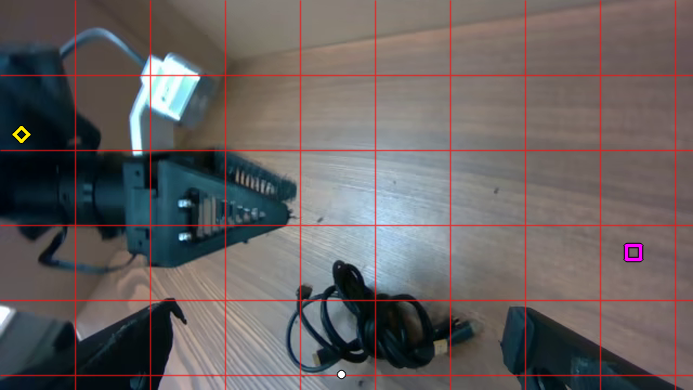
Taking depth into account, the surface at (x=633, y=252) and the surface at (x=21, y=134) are 44.9 centimetres apart.
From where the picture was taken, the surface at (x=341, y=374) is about 37.8 centimetres away.
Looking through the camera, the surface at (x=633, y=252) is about 27.7 centimetres away.
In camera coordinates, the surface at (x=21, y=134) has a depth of 22.1 centimetres.
